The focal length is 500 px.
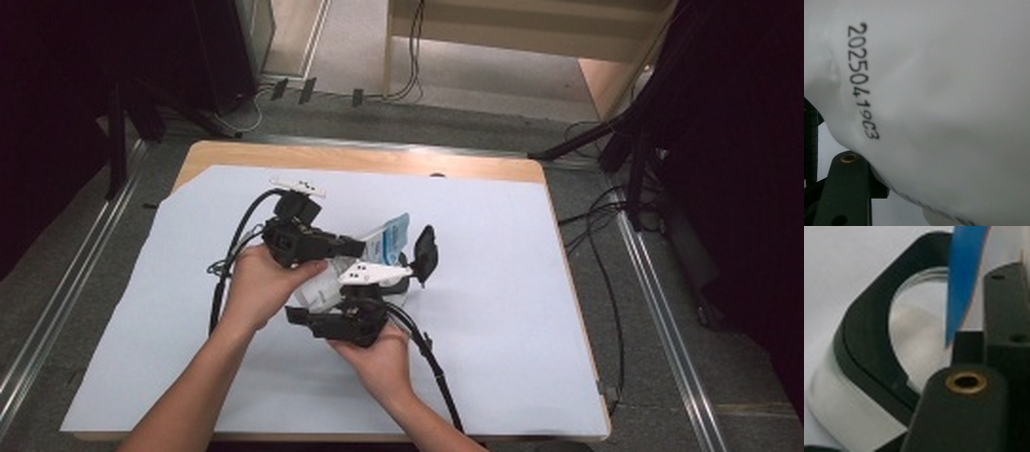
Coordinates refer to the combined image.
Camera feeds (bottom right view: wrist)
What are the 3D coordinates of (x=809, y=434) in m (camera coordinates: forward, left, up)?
(0.234, 0.047, -0.042)

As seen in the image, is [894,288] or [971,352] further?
[894,288]

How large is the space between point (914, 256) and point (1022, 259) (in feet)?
0.267

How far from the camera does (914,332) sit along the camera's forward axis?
0.889ft

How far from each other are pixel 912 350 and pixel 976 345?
0.569 feet

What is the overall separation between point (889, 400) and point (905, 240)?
14.8cm

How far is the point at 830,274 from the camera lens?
26.9 centimetres

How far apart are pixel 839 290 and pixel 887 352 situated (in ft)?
0.345

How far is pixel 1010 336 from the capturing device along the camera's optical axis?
83mm

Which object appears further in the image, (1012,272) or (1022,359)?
(1012,272)

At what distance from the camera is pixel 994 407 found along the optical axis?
6.9 centimetres

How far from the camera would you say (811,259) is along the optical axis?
269 millimetres

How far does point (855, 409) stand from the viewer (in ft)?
0.655

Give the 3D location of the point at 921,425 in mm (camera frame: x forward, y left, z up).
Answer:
(67, -1, -11)

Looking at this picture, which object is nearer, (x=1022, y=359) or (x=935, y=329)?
(x=1022, y=359)

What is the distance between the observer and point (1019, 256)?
116 mm

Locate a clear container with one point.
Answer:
[875, 334]

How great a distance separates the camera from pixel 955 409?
0.070 m
